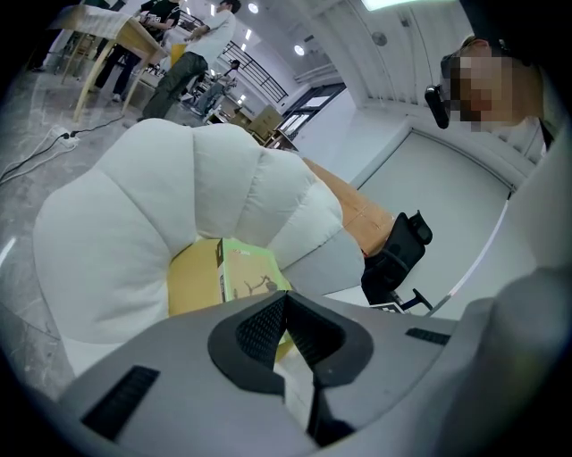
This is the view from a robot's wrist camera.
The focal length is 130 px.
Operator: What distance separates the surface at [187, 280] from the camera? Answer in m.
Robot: 0.20
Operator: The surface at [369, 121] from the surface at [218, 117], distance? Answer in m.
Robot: 2.42
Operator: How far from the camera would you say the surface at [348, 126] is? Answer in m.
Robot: 1.84
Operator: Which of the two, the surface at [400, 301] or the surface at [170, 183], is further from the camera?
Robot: surface at [400, 301]
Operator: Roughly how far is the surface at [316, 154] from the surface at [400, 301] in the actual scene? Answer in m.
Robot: 2.26
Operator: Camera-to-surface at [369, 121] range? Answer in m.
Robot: 1.59
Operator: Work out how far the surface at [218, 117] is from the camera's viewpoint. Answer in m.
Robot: 1.70
